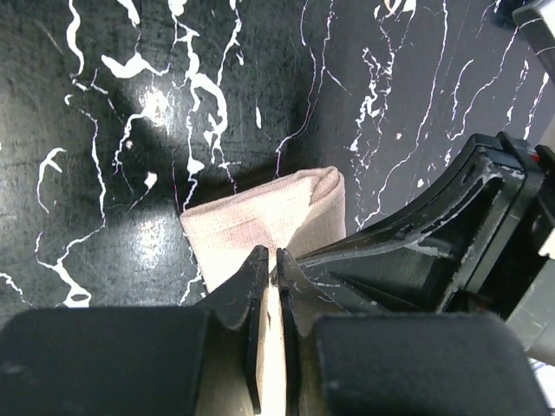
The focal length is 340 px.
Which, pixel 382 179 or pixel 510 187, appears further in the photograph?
pixel 382 179

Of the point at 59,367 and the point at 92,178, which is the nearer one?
the point at 59,367

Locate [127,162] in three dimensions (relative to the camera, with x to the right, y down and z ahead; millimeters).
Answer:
(-66, -21, 146)

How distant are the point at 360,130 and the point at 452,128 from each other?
88 mm

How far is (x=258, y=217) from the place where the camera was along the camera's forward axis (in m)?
0.16

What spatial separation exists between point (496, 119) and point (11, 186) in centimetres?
31.3

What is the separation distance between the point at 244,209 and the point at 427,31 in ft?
0.50

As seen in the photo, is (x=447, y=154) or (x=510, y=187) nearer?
(x=510, y=187)

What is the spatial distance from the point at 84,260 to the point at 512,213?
0.17 meters

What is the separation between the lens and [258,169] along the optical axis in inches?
7.05

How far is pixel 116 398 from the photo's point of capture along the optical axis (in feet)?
0.10

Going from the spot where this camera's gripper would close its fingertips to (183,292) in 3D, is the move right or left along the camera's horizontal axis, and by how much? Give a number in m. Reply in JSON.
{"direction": "left", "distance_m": 0.051}

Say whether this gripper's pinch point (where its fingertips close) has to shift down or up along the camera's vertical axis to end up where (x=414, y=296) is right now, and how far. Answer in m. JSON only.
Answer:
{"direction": "down", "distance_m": 0.018}

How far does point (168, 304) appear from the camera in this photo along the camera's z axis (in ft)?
0.60

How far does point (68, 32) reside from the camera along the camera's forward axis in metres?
0.12

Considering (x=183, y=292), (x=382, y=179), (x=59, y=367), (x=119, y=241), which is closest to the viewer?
(x=59, y=367)

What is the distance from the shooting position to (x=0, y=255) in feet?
0.45

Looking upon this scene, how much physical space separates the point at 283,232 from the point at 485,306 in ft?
0.30

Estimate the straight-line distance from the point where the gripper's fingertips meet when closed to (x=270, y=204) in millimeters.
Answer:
27

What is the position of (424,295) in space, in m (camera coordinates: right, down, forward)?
(0.063, 0.036, 0.146)

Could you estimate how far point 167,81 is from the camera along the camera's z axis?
0.14 m

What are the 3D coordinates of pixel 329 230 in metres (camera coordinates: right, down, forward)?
(0.027, 0.011, 0.185)

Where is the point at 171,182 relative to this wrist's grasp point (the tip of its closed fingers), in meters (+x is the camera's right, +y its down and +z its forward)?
(-0.049, -0.033, 0.009)

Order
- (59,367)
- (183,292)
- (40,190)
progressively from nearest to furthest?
(59,367) < (40,190) < (183,292)

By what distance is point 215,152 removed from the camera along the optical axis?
16.4cm

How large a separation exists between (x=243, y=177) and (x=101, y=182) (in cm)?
6.6

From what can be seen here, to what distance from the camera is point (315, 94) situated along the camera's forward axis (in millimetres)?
178
